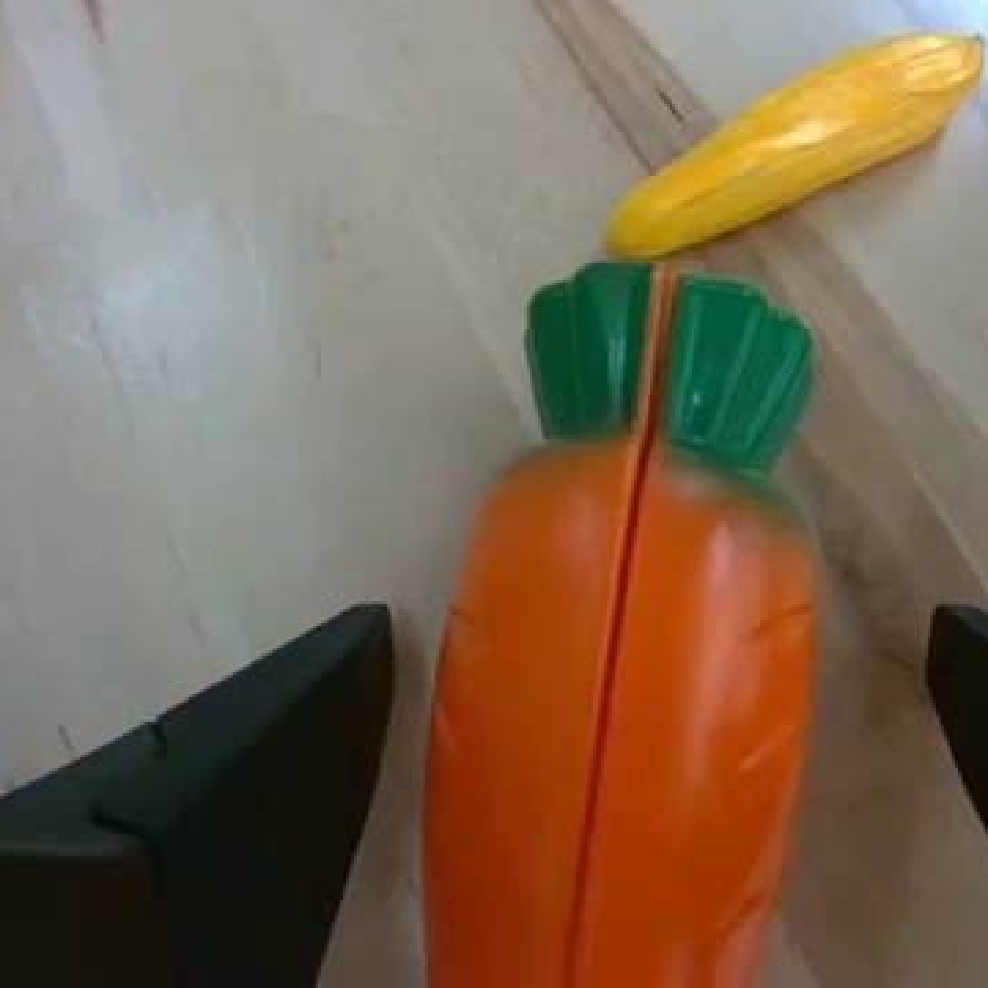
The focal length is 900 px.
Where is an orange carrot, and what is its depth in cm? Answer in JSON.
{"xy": [621, 728], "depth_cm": 7.6}
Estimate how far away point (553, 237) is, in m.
0.132
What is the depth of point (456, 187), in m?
0.135
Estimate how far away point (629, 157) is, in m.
0.138
